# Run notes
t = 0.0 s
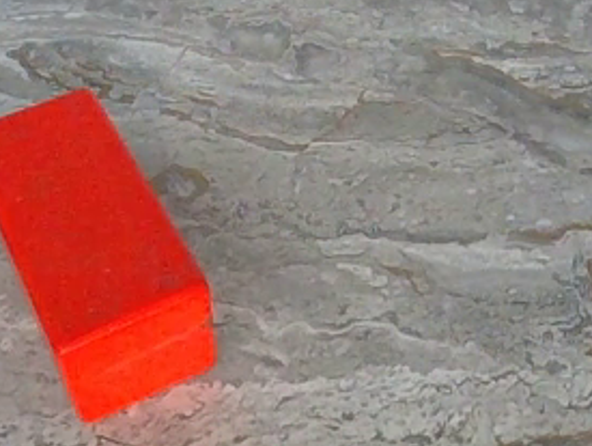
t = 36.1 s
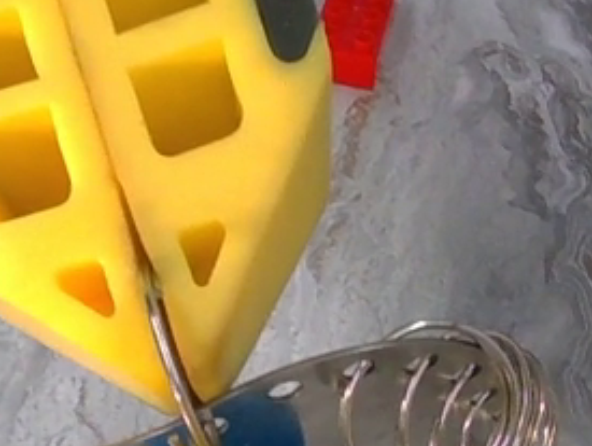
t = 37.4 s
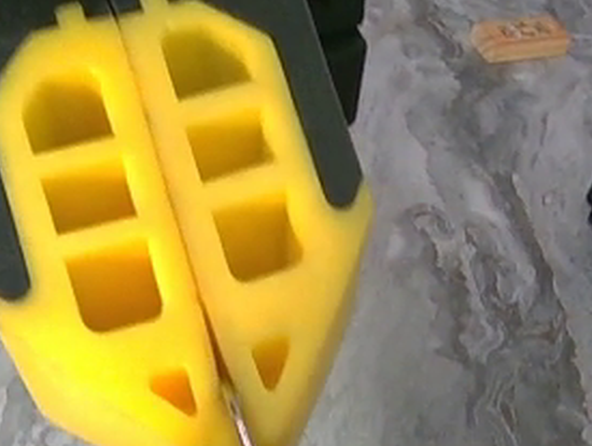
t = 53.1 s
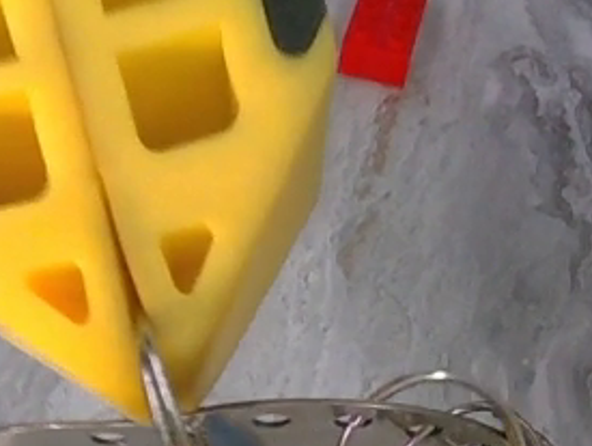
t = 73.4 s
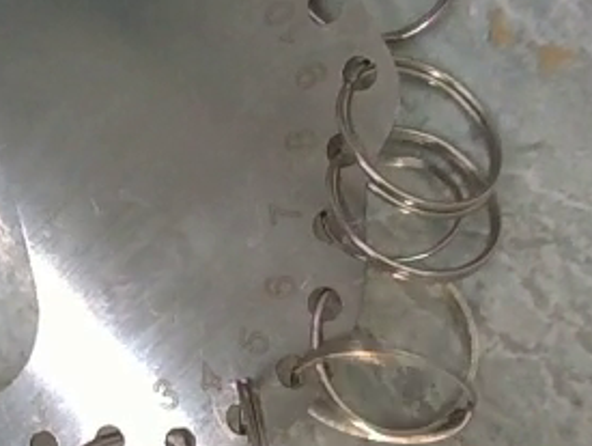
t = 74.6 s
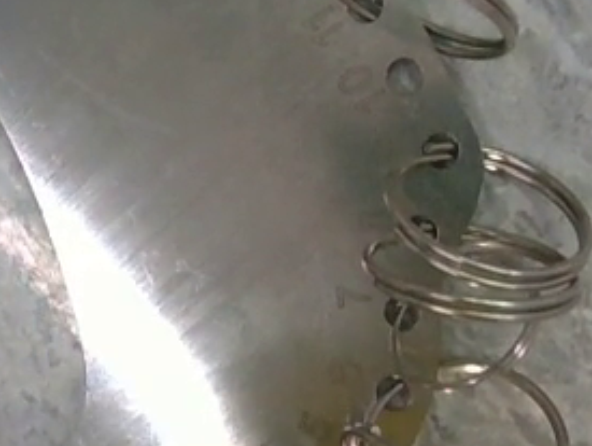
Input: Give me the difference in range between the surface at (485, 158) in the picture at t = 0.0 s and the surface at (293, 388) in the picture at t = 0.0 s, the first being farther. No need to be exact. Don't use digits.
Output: forty-one millimetres
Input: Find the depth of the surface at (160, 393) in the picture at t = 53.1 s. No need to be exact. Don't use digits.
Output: seventy-nine millimetres
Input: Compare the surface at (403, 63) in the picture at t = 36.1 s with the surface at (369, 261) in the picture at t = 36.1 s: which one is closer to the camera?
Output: the surface at (369, 261) in the picture at t = 36.1 s
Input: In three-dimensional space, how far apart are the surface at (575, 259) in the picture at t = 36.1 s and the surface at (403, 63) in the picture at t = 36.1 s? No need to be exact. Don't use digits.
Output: one hundred twenty-six millimetres
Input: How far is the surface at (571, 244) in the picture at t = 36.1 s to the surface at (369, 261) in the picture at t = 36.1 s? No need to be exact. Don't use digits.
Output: eighty-two millimetres
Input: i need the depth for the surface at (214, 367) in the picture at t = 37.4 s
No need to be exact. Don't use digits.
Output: one hundred one millimetres
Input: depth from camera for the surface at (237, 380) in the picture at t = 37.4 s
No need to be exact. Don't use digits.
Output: one hundred one millimetres
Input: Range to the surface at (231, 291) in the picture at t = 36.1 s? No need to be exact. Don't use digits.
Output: eighty-five millimetres
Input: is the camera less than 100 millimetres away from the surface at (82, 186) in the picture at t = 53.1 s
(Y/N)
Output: Y
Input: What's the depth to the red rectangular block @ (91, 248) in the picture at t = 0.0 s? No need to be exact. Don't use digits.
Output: one hundred fifty-four millimetres
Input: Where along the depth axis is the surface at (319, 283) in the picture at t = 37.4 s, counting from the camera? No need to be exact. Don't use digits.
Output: one hundred six millimetres
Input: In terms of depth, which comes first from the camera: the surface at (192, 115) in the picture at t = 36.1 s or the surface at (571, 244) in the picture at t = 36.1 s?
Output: the surface at (192, 115) in the picture at t = 36.1 s
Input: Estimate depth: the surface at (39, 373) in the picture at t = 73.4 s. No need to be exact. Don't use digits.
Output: one hundred nineteen millimetres
